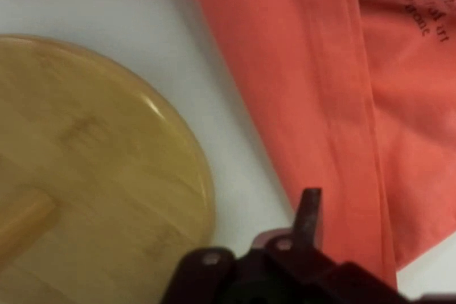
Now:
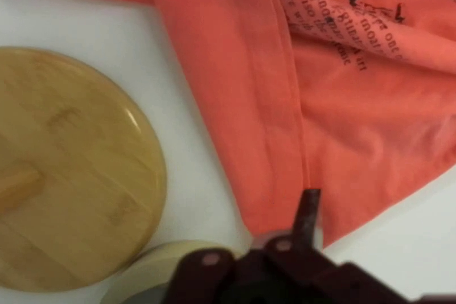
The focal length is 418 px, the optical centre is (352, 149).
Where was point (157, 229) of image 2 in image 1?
hidden
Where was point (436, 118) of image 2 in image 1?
out of view
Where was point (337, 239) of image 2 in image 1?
[421, 255]
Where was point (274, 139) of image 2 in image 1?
[340, 136]
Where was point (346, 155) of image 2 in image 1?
[428, 150]
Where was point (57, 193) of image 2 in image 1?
[77, 222]
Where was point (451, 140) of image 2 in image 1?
out of view
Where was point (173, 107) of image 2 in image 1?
[212, 106]
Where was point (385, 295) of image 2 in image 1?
on the gripper
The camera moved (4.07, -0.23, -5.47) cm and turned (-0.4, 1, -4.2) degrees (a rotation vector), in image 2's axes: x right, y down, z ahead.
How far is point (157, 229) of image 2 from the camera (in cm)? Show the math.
Match in image 1: hidden, so can't triangulate
Depth by eye ~ 29.3 cm
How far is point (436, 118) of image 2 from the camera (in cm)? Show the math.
Match in image 1: out of view, so can't triangulate
Depth by eye ~ 26.5 cm
